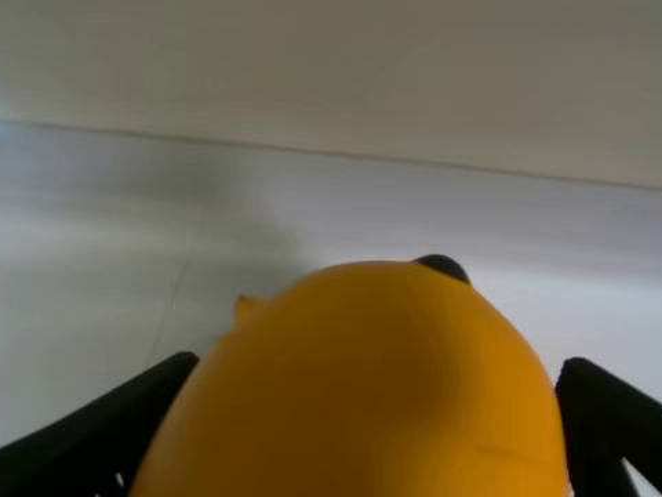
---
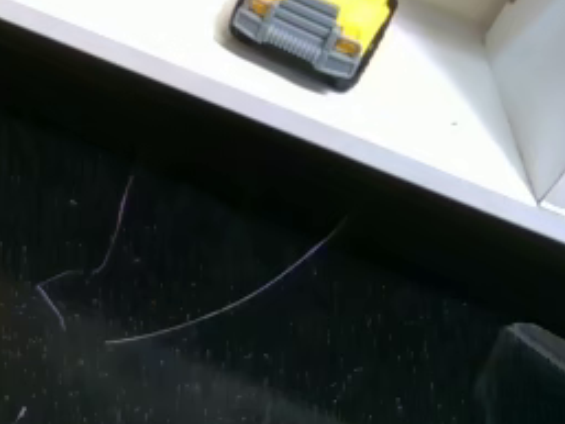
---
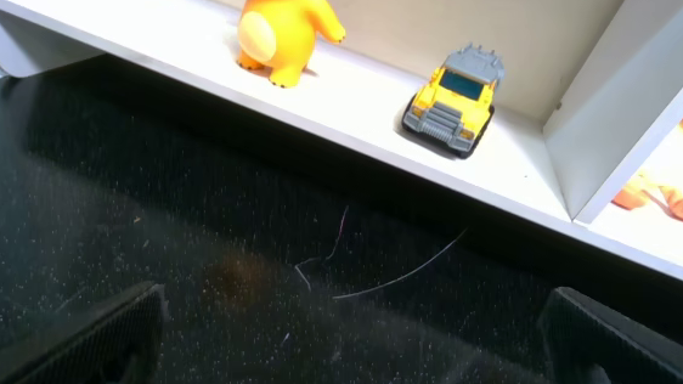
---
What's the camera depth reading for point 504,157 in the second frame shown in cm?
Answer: 34.3 centimetres
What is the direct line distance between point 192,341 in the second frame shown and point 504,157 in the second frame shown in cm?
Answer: 15.9 centimetres
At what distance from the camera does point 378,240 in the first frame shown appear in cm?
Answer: 21.0 centimetres
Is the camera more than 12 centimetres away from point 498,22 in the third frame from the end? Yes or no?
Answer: Yes
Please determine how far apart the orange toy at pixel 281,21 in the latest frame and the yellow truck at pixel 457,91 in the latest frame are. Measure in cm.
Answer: 14.6 centimetres
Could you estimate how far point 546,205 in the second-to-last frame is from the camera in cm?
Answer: 32.2 centimetres
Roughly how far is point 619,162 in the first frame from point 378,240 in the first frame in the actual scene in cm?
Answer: 12.4 centimetres
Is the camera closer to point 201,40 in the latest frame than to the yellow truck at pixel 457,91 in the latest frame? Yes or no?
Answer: No
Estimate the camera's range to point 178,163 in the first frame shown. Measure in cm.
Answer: 24.2 centimetres
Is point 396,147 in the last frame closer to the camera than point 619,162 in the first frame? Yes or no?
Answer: No
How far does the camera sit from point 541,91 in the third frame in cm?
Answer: 42.6 centimetres
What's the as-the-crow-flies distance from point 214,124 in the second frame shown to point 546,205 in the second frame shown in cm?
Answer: 19.4 centimetres
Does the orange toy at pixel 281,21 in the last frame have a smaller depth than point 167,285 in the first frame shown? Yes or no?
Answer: No
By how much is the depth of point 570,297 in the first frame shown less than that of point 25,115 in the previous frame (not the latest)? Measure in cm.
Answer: 18.5 centimetres
